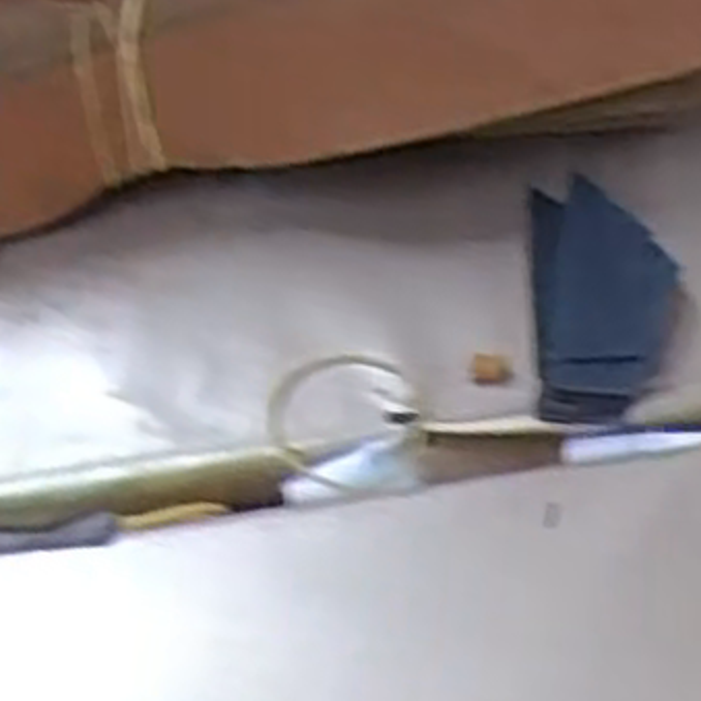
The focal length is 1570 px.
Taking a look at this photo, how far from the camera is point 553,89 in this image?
404 millimetres

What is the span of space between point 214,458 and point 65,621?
5.4cm

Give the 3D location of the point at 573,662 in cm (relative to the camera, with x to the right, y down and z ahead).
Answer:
(4.7, 6.6, 32.5)

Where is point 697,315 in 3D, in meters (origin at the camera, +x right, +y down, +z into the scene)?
(0.085, -0.009, 0.383)

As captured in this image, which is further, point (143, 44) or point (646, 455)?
point (143, 44)

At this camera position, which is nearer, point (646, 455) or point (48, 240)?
point (646, 455)

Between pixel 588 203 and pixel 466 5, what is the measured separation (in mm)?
59

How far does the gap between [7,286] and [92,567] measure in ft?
0.313

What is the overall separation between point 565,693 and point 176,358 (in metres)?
0.133

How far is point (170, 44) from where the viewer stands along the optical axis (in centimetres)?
41.4

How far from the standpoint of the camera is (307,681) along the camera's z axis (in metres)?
0.328

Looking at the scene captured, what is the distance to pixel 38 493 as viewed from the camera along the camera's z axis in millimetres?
372

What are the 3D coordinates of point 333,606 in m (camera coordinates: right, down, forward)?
(-0.004, 0.056, 0.342)

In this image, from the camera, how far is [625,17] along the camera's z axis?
403 millimetres

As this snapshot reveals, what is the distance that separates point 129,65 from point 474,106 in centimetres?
9.0

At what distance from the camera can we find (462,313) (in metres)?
0.391

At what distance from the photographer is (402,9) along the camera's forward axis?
403 millimetres

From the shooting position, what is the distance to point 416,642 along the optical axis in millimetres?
333

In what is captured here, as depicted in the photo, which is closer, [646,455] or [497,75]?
[646,455]

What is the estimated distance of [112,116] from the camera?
0.418m

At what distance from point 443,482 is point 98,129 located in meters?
0.135
